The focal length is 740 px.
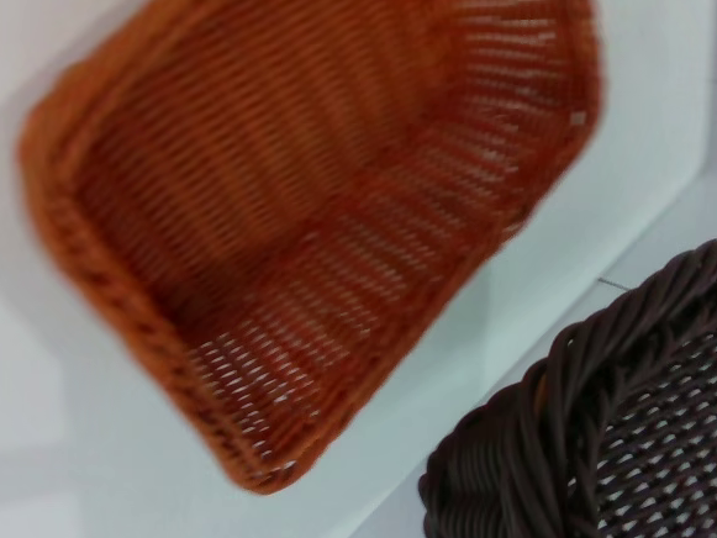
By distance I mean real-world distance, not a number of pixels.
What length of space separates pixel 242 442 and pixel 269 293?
3.39 inches

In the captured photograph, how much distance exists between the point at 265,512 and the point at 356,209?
0.21 metres

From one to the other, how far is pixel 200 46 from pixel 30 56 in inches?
2.87

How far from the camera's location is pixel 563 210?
0.62m

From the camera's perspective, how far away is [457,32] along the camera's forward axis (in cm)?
43.2

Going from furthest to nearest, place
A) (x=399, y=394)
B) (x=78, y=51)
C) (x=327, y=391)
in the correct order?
(x=399, y=394) > (x=327, y=391) > (x=78, y=51)

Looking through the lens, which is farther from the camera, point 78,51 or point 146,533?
point 146,533

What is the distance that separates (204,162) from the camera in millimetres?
351

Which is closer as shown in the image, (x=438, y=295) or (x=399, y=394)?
(x=438, y=295)

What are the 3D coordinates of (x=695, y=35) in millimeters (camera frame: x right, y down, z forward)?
(306, -212, 679)

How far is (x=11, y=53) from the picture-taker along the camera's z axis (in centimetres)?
28.2

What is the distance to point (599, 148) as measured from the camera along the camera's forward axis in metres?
0.62

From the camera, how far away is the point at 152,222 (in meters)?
0.34

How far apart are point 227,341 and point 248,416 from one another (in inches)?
1.69

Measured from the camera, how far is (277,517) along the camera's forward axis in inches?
19.22

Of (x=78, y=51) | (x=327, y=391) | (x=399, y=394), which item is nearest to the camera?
(x=78, y=51)

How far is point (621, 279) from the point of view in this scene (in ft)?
2.34

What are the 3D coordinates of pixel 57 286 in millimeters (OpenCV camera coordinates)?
(-129, 8, 325)

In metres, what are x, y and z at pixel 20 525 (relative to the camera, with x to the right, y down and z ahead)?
(-0.158, 0.120, 0.355)

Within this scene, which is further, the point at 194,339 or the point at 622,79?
the point at 622,79

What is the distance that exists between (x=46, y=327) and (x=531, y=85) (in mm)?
292

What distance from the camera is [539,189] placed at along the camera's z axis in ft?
1.38
